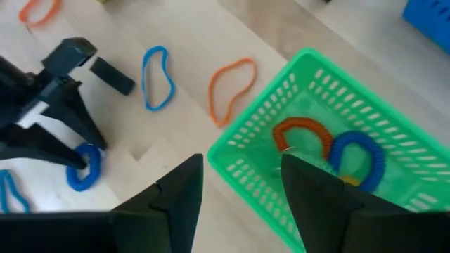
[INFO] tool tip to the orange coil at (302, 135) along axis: 97 mm
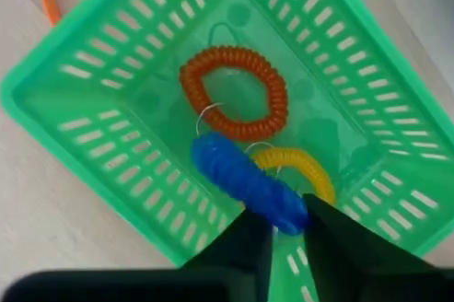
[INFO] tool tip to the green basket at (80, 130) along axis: 15 mm
